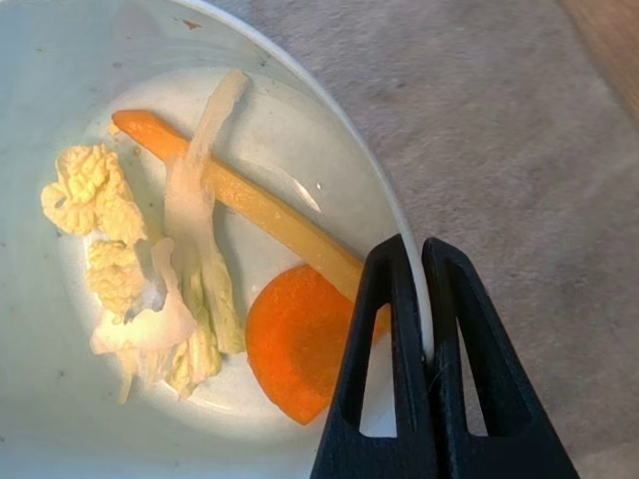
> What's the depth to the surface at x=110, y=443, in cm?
The depth is 15.9 cm.
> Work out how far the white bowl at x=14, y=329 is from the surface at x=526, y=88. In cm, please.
About 68.6 cm.
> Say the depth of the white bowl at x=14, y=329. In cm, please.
Roughly 15.5 cm.
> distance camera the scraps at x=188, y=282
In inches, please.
It's about 6.1 in away.
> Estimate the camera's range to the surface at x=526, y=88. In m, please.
It's about 0.715 m away.
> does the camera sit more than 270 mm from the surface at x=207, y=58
no
